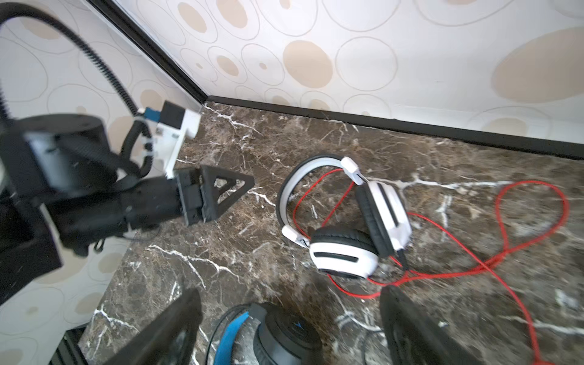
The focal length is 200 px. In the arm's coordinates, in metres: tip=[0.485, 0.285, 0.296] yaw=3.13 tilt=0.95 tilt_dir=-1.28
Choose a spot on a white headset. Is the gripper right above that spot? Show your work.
White headset: pixel (344, 256)
Where the gripper would land: (357, 281)
Offset right in the image ≈ -0.001 m
Offset up in the image ≈ 0.030 m
Image right, in the arm's axes = (cos(yaw), sin(yaw)) = (cos(3.13), sin(3.13)) = (-1.000, 0.012)
Image up, in the arm's axes = (-sin(yaw), cos(yaw)) = (-0.012, -1.000)
Move = offset right × image right + offset up × image up = -0.001 × (-1.000, 0.012) + 0.030 × (-0.012, -1.000) = (0.001, -0.030) m
Goal = tip + move = (0.485, 0.285) + (0.001, -0.030) = (0.486, 0.255) m
Distance to move = √(0.001² + (-0.030)²) = 0.030 m
Lined up (within 0.02 m)? 0.030 ≥ 0.02, so no
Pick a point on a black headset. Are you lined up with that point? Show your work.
Black headset: pixel (277, 335)
Where the gripper would land: (357, 281)
Offset right in the image ≈ -0.099 m
Offset up in the image ≈ -0.058 m
Image right, in the arm's axes = (cos(yaw), sin(yaw)) = (cos(3.13), sin(3.13)) = (-1.000, 0.012)
Image up, in the arm's axes = (-sin(yaw), cos(yaw)) = (-0.012, -1.000)
Move = offset right × image right + offset up × image up = -0.099 × (-1.000, 0.012) + (-0.058) × (-0.012, -1.000) = (0.100, 0.057) m
Goal = tip + move = (0.485, 0.285) + (0.100, 0.057) = (0.585, 0.342) m
Distance to move = √(0.100² + 0.057²) = 0.115 m
Lined up (within 0.02 m)? 0.115 ≥ 0.02, so no
